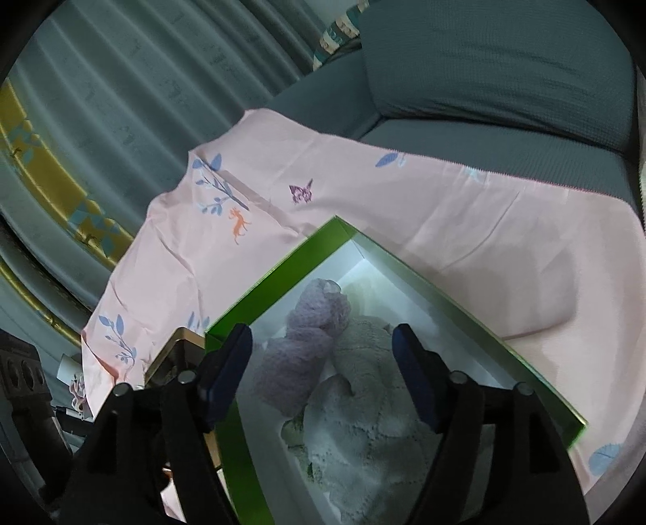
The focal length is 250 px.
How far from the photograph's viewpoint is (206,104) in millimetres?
778

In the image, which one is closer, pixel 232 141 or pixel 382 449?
pixel 382 449

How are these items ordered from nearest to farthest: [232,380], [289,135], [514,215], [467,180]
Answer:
[232,380] → [514,215] → [467,180] → [289,135]

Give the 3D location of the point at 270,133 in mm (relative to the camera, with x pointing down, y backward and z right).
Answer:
(-311, -521, -128)

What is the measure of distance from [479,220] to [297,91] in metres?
0.626

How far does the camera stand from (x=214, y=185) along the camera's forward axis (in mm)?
524

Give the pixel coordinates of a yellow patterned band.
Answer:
[48,161]

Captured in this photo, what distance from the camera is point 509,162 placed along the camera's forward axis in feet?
0.883

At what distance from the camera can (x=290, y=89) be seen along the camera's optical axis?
60.8 centimetres

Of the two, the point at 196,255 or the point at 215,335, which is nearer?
the point at 215,335

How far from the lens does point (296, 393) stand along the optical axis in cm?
16.1

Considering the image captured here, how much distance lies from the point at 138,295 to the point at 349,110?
0.770 metres

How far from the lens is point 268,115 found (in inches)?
21.11

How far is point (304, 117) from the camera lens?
1.858ft

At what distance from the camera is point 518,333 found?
0.490 feet

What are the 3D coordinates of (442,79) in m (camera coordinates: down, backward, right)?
(-0.355, -0.336, 0.225)

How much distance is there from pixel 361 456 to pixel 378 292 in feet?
0.557

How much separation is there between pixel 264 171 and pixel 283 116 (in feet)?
0.541
